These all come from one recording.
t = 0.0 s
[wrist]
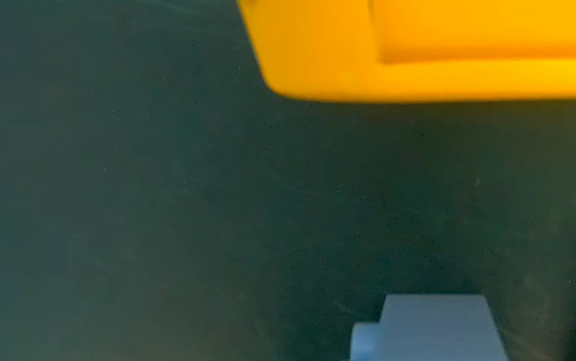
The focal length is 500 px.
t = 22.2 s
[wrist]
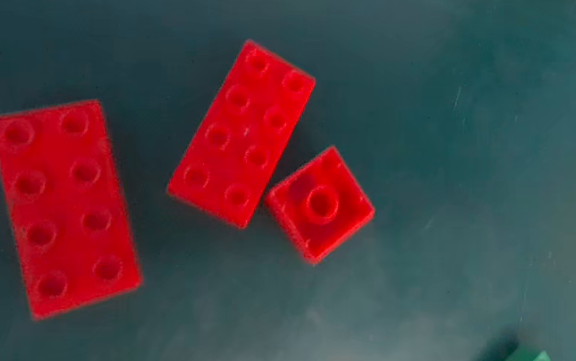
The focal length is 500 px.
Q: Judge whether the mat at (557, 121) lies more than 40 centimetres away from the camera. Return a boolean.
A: False
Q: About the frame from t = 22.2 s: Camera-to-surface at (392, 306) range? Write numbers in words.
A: Twenty-three centimetres
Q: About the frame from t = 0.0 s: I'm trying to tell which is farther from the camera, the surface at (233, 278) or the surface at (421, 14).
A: The surface at (233, 278)
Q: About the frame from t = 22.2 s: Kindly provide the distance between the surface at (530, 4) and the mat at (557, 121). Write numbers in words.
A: Six centimetres
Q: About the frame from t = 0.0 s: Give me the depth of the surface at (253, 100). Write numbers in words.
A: Ten centimetres
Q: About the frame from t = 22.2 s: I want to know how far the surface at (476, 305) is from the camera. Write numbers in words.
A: Twenty-four centimetres
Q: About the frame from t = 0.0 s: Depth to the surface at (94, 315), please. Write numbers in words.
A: Twelve centimetres
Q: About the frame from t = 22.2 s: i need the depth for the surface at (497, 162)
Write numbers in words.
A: Twenty-four centimetres
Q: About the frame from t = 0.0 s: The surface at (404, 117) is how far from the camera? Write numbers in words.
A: Nine centimetres
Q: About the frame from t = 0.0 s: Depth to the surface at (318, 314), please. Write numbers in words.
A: Ten centimetres
